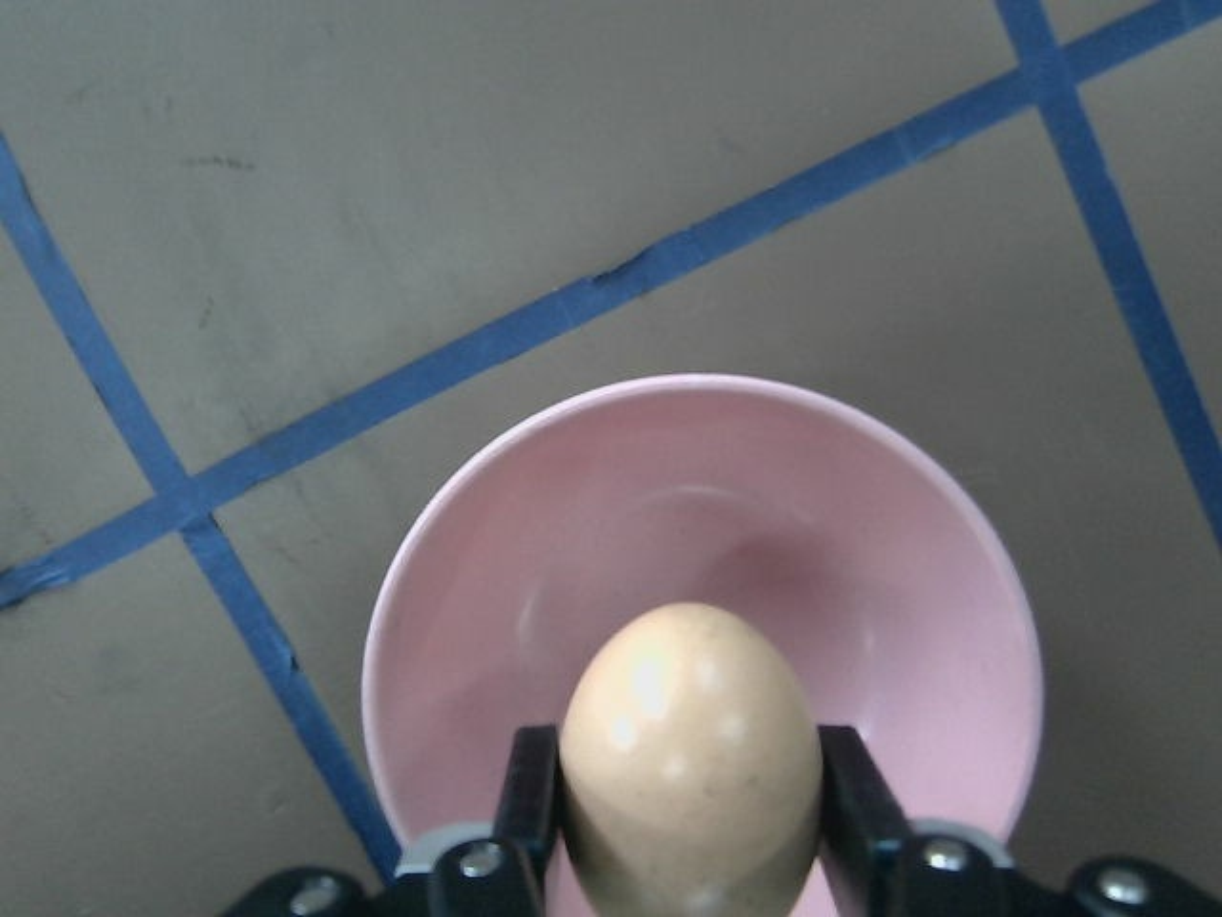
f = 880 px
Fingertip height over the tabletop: 6.9 centimeters
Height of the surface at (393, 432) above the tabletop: 0.0 centimeters
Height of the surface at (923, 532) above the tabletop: 4.2 centimeters
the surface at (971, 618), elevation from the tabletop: 4.5 centimeters
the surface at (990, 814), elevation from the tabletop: 5.1 centimeters
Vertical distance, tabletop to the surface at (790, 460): 3.2 centimeters
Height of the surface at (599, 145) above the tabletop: 0.0 centimeters
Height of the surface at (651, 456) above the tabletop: 2.4 centimeters
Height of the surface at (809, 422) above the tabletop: 4.7 centimeters
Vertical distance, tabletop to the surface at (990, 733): 4.7 centimeters
